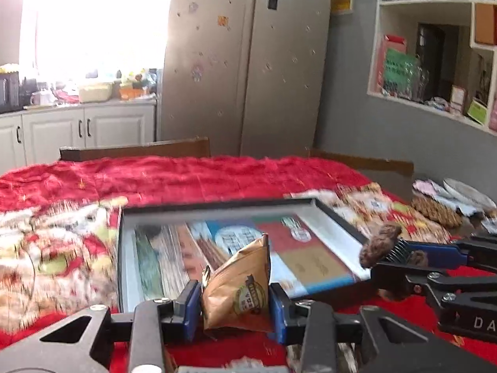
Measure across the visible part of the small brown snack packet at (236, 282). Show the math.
Actual size: about 2.9 cm
Edges: (207, 283), (268, 282)
Apparent size = sqrt((268 - 207)^2 + (283 - 282)^2) = 61 px
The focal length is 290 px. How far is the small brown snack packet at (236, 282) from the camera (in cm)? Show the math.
Depth = focal length * actual size / apparent size = 290 * 2.9 / 61 = 13.8 cm
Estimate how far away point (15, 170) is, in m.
0.550
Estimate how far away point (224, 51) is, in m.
1.334
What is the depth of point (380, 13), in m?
1.089
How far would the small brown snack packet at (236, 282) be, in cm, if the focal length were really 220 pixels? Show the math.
Depth = focal length * actual size / apparent size = 220 * 2.9 / 61 = 10.5 cm
